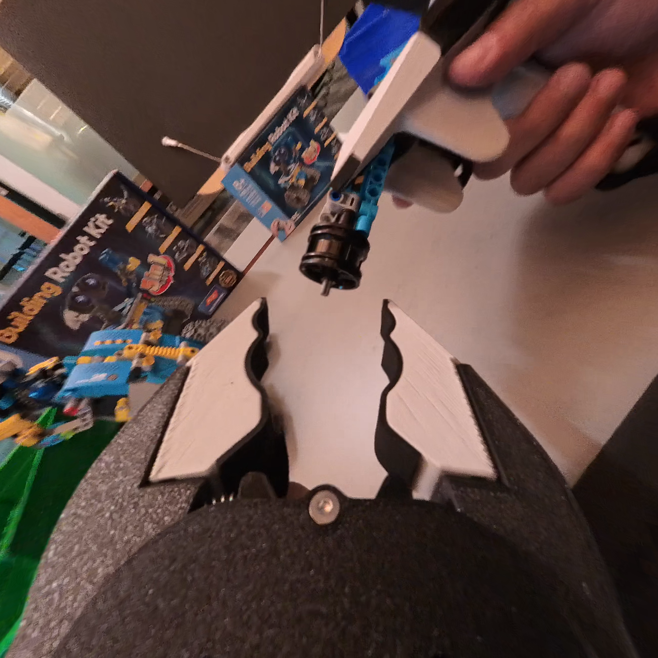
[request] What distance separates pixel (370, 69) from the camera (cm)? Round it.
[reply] 50 centimeters.
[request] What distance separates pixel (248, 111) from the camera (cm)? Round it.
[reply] 40 centimeters.
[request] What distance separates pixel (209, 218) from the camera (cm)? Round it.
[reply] 376 centimeters.
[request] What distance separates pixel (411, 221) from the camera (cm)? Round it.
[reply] 30 centimeters.
